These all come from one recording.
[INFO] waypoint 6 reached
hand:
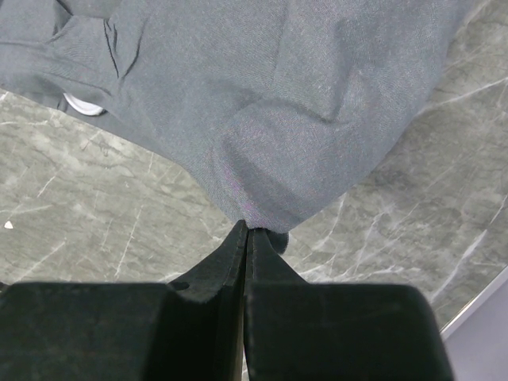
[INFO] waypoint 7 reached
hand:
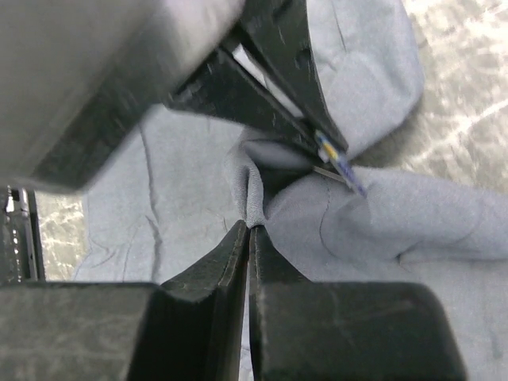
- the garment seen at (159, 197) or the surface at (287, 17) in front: The surface at (287, 17).
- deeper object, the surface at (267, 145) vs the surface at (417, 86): The surface at (417, 86).
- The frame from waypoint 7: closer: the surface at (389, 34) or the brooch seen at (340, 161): The brooch seen at (340, 161).
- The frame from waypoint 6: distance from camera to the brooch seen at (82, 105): 0.26 metres.
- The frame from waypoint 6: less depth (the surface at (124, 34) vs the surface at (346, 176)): The surface at (346, 176).
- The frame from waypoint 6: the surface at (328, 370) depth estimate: 0.03 metres.
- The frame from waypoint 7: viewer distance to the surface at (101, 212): 0.34 metres.
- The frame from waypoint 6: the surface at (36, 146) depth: 0.28 metres.
